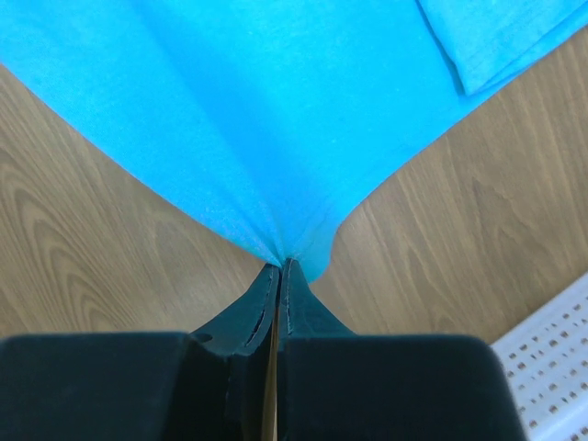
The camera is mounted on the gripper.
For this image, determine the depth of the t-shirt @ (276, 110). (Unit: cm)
22.6 centimetres.
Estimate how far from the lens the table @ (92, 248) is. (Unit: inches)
9.2 inches.
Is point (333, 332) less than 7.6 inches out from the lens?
Yes.
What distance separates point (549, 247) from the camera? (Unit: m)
0.258 metres.
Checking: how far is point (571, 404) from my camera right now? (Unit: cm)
16.6 centimetres.
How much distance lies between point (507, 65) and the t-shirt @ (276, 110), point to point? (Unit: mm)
149 millimetres.
